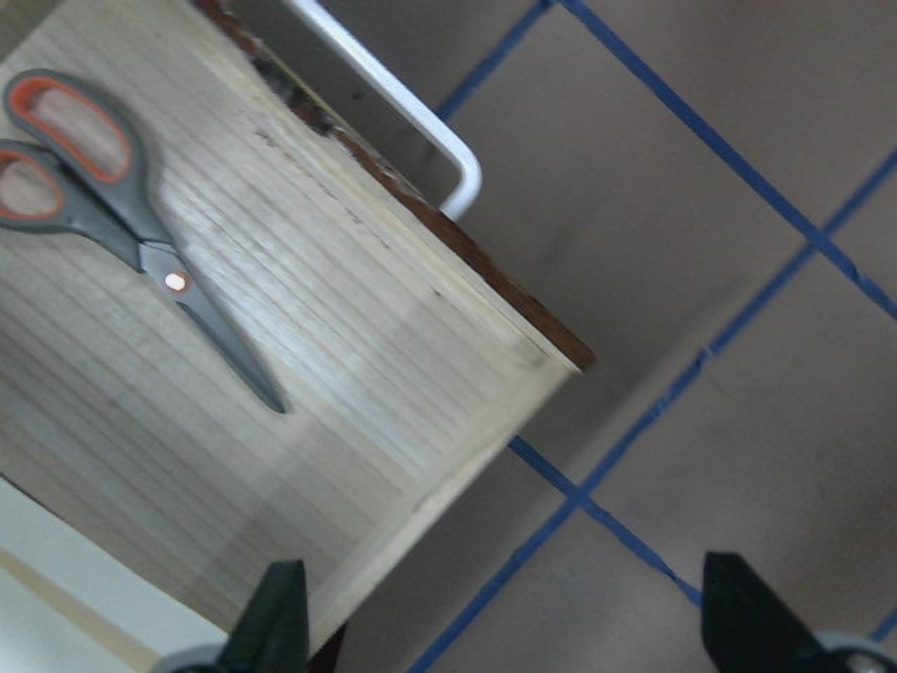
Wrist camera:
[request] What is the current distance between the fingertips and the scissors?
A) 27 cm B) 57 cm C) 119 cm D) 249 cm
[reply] A) 27 cm
